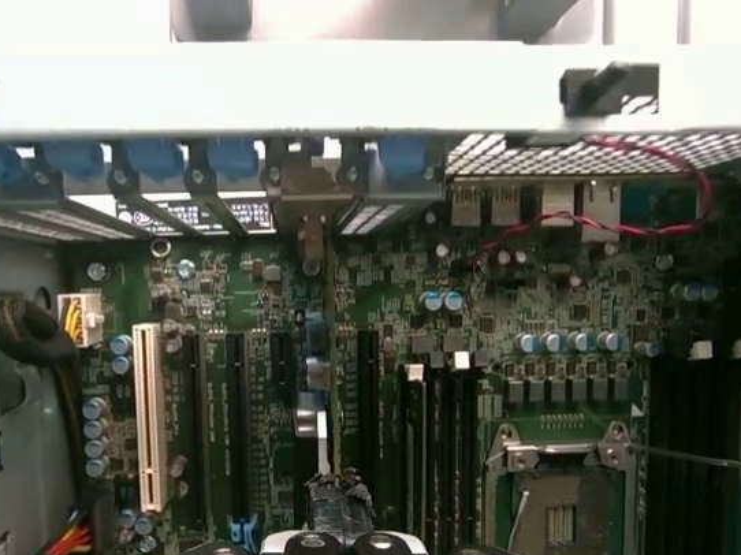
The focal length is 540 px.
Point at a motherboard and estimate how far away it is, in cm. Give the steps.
Pixel: (443, 358)
Opposite edges: (83, 366), (648, 394)
Span in the image = sqrt((648 - 83)**2 + (394 - 366)**2) = 566 px
Real span ~ 27.3 cm
Distance = focal length * real span / span in the image = 540 * 27.3 / 566 = 26.0 cm
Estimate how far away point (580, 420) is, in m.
0.26
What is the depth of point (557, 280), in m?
0.26
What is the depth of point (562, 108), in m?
0.10
